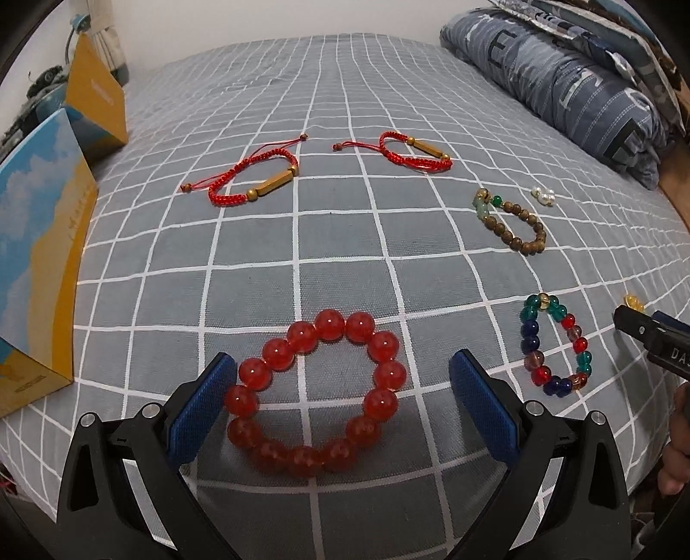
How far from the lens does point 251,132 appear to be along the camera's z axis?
24.3 centimetres

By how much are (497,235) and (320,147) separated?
0.161m

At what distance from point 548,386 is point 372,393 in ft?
0.307

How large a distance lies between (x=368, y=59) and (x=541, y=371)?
2.796ft

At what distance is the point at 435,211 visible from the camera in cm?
16.7

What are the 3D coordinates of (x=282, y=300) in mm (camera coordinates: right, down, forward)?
(-29, 9, 127)

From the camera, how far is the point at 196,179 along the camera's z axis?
0.606ft

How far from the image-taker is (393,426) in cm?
9.6

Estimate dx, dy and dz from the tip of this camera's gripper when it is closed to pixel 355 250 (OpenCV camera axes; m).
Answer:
(0.007, -0.053, 0.015)

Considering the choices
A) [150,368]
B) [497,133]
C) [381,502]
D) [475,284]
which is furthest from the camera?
[497,133]

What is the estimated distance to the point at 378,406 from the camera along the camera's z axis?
0.095 metres

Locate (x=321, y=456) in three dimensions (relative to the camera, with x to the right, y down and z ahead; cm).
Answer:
(-0.8, 6.5, 8.3)

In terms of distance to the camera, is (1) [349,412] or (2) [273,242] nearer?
(1) [349,412]

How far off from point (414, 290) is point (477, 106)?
0.482 meters

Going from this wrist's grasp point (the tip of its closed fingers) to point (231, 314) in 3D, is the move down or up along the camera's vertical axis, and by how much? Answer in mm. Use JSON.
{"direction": "up", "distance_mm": 19}

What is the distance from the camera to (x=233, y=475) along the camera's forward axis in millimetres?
78

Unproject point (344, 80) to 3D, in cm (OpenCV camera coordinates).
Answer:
(0.3, -40.9, 42.4)

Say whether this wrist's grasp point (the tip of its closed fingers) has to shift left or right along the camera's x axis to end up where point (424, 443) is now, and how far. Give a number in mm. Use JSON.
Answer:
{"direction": "right", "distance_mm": 33}

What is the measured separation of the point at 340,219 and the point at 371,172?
5.7cm

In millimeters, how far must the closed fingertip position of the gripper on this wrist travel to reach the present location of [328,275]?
40

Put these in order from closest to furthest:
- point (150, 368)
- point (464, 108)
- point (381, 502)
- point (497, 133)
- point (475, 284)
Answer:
point (381, 502)
point (150, 368)
point (475, 284)
point (497, 133)
point (464, 108)

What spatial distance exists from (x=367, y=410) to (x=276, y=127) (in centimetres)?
28.1

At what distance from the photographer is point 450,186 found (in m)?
0.185

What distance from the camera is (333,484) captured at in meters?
0.080

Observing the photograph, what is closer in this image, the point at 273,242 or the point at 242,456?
the point at 242,456

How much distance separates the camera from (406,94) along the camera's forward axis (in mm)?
379

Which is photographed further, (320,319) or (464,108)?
(464,108)
